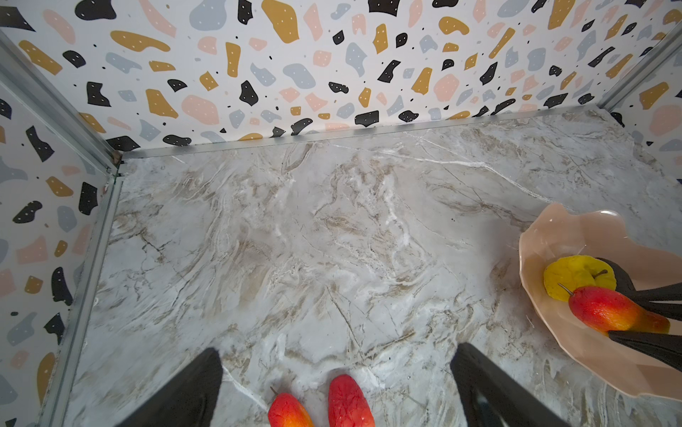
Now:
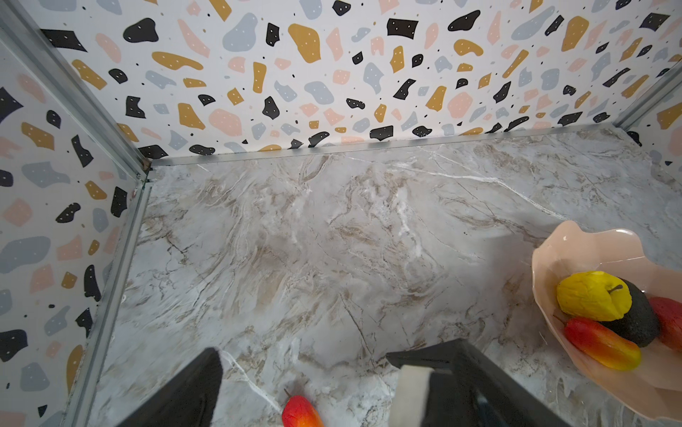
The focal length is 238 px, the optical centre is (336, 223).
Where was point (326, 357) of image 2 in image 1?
[313, 351]
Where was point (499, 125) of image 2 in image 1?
[486, 108]
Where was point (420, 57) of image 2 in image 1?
[404, 36]
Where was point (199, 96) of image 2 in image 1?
[169, 81]
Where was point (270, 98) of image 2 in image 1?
[246, 83]
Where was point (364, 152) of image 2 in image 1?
[350, 139]
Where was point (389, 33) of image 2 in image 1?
[371, 10]
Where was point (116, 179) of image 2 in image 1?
[83, 174]
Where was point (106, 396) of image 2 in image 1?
[81, 406]
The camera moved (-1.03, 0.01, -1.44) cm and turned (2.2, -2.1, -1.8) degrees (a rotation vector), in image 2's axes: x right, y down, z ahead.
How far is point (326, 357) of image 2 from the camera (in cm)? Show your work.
Match in image 1: (313, 351)
Lens distortion: small, but non-square pixels can throw off triangulation
Depth by eye ≈ 33.0 cm
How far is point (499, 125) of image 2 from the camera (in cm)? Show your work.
Match in image 1: (486, 108)
Lens distortion: small, but non-square pixels can throw off triangulation
Depth by eye ≈ 59.2 cm
